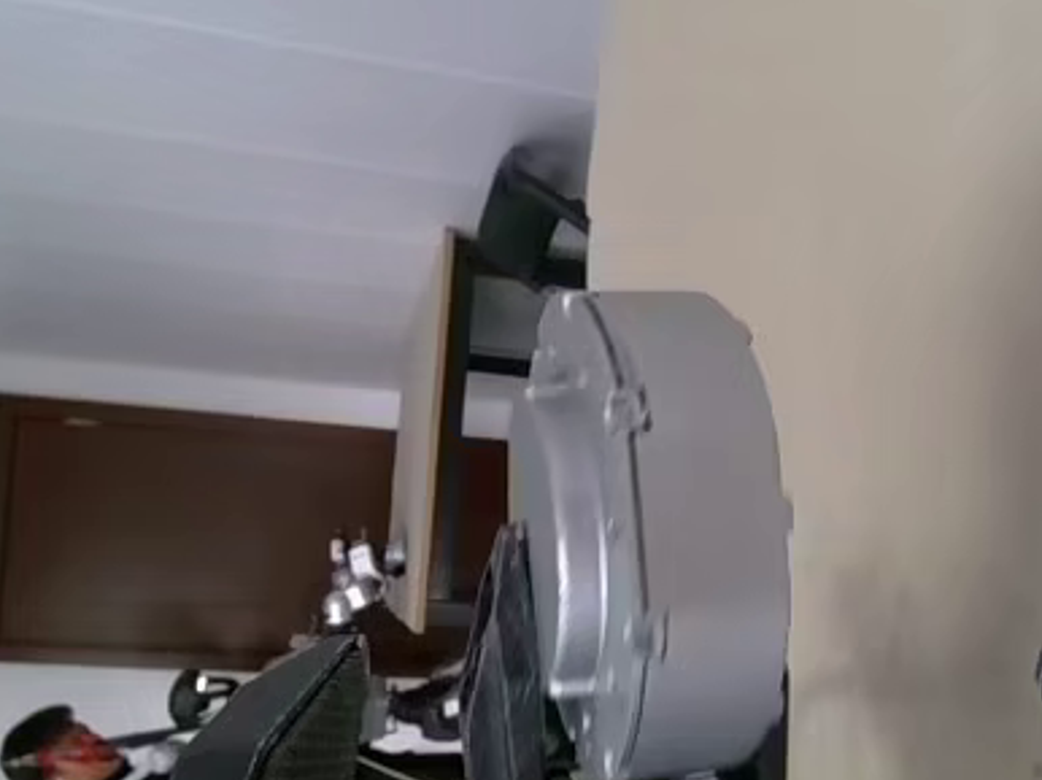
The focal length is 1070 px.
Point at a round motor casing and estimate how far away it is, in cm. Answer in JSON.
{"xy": [649, 503], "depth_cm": 15.7}
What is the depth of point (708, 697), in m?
0.170
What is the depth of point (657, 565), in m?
0.157
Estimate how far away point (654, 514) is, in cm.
15.7
